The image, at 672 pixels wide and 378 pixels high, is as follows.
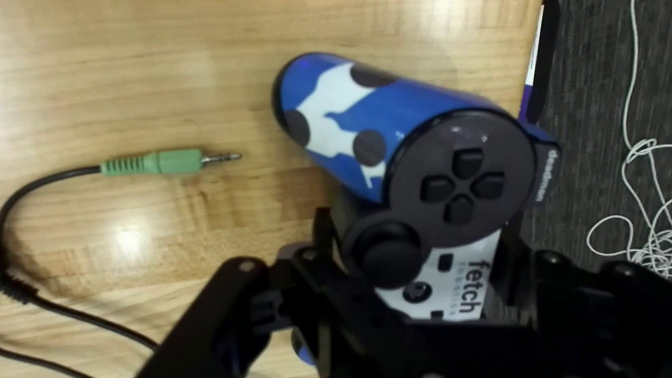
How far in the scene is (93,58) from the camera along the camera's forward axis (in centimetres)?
13.5

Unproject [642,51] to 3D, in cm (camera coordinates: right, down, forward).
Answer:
(105.2, -47.5, 132.5)

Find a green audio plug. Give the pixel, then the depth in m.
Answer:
[179,162], 0.148 m

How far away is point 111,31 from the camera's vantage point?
0.435 ft

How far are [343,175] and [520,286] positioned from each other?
7.0cm

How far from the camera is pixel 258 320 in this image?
4.38 inches

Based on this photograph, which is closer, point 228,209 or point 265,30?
point 265,30

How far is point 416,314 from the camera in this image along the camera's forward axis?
14.8 cm

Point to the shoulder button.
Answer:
[546, 163]

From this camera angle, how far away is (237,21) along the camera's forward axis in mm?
138

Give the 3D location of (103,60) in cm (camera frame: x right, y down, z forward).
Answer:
(-8.2, -4.5, 13.6)

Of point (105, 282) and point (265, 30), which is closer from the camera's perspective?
point (265, 30)

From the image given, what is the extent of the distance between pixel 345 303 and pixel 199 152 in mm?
91

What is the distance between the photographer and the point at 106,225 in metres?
0.16

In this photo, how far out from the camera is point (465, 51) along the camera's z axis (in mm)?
159

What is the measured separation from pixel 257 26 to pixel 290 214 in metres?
0.08

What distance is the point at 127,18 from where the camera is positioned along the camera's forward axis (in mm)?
132

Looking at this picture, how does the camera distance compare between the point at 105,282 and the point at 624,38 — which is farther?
the point at 624,38

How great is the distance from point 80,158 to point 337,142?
0.340 feet
